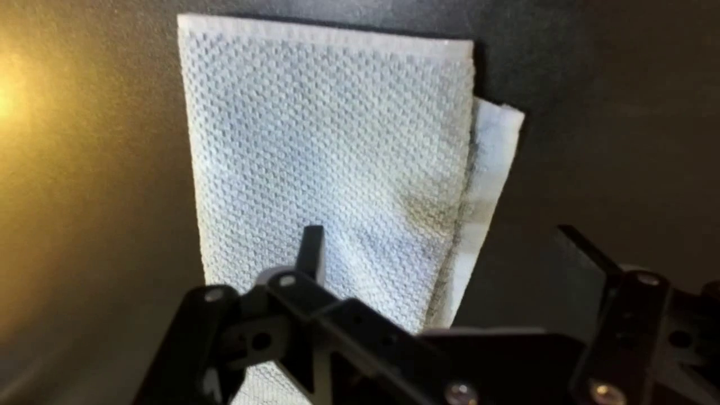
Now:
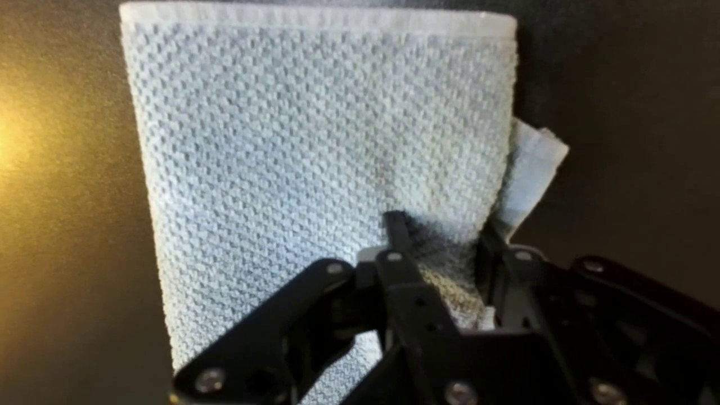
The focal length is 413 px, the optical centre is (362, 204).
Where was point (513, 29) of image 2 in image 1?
[470, 50]
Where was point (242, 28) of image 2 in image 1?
[268, 40]
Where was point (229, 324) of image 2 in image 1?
[252, 263]
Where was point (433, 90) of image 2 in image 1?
[410, 94]
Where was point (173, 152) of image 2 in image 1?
[213, 129]
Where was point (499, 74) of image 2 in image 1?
[458, 84]
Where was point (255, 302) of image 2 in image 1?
[272, 247]
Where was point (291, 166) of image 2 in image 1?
[302, 142]
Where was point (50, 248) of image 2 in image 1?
[99, 200]
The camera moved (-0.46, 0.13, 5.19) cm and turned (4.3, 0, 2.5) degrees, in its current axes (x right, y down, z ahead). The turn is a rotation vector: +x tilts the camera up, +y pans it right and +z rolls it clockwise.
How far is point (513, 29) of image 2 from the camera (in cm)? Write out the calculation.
Same point in image 1: (470, 50)
Lens distortion: small
With the camera's turn undone = (470, 50) rotated by (-4.3, 0, -2.5) degrees = (461, 80)
Disparity in x = 461 - 513 = -52 px
Pixels from centre = 461 - 362 = 99 px
Depth = (focal length * move right - pixels from centre * move ahead) / disparity = (413 * (-0.46) - 99 * 5.19) / (-52) = (-189.98 - 513.81) / (-52) = -703.79 / (-52) = 13.5 cm
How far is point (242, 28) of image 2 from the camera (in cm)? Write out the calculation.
Same point in image 1: (268, 40)
Lens distortion: small
With the camera's turn undone = (268, 40) rotated by (-4.3, 0, -2.5) degrees = (264, 79)
Disparity in y = 79 - 28 = 51 px
Pixels from centre = 79 - 204 = -125 px
Depth = (focal length * move down - pixels from centre * move ahead) / disparity = (413 * 0.13 - (-125) * 5.19) / 51 = (53.69 - (-648.75)) / 51 = 702.44 / 51 = 13.8 cm
